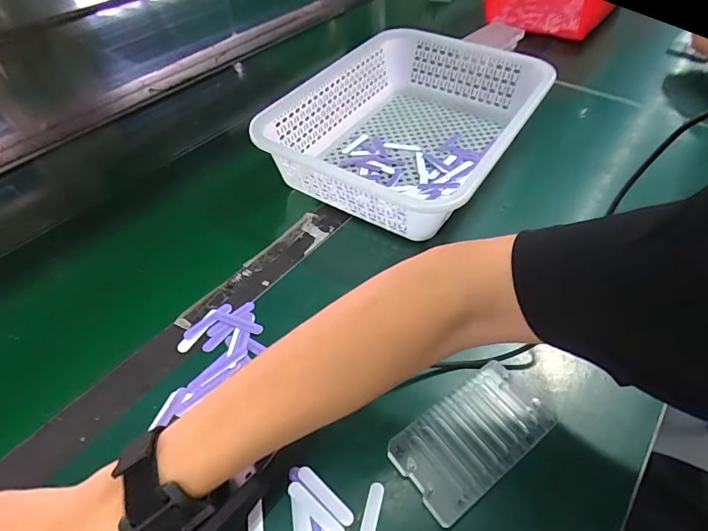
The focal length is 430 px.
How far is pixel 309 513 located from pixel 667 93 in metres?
0.891

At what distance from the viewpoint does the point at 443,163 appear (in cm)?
58.3

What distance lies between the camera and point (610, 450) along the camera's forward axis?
33.8 centimetres

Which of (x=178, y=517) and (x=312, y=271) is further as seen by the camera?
(x=312, y=271)

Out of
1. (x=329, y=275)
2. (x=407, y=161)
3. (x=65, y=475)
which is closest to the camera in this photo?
(x=65, y=475)

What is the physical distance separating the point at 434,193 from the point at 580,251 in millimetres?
294

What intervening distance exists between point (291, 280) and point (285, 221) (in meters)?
0.171

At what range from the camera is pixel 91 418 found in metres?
0.358

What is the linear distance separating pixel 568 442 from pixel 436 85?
0.581 meters

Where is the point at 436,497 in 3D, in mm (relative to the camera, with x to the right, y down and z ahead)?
(59, 166, 309)

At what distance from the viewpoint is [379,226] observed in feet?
1.644

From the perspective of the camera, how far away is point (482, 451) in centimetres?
32.8

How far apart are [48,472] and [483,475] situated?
1.075 feet

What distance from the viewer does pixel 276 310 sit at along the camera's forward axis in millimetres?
434

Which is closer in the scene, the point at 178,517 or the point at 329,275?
the point at 178,517

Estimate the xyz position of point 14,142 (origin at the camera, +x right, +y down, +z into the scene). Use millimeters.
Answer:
(-501, -182, 639)

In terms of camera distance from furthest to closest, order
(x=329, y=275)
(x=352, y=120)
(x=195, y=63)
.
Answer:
(x=195, y=63) > (x=352, y=120) > (x=329, y=275)

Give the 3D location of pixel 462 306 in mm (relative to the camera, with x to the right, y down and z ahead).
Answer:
(62, 23, 249)

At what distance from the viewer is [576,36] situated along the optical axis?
0.871 m

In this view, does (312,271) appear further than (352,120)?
No

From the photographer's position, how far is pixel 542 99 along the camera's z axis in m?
0.552

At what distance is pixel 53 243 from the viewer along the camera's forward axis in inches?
19.48

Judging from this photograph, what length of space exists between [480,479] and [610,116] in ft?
2.188
